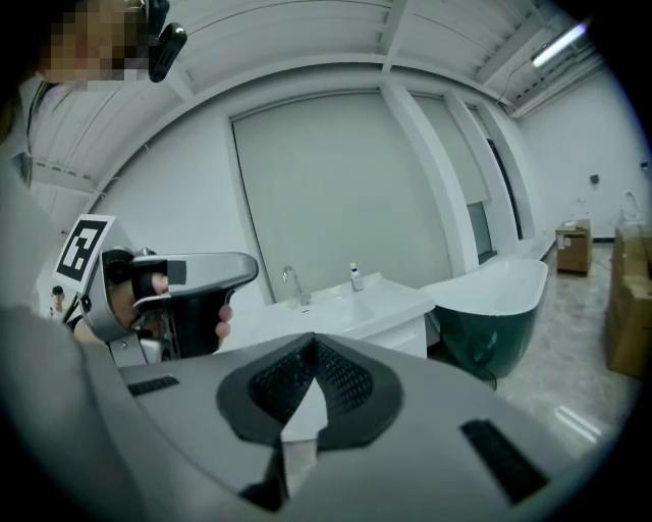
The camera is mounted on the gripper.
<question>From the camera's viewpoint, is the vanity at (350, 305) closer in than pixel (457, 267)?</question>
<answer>yes</answer>
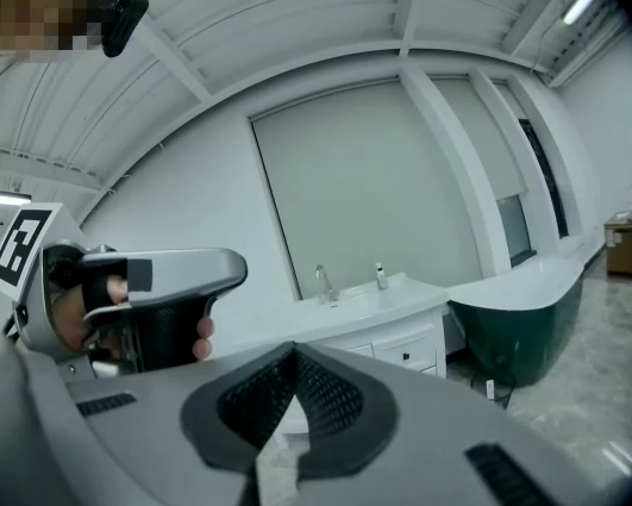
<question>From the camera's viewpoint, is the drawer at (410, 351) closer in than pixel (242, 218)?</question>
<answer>yes</answer>
